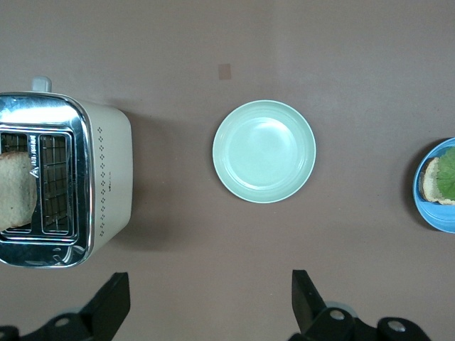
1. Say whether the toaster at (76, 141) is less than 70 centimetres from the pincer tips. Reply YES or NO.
YES
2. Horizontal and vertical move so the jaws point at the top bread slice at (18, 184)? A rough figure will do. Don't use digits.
Left by twenty-eight centimetres / up by three centimetres
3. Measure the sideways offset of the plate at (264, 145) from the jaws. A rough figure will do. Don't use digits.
Right by eight centimetres
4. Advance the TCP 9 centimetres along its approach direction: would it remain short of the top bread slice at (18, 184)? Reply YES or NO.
YES
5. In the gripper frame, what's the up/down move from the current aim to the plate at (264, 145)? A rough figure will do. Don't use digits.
Up by eight centimetres
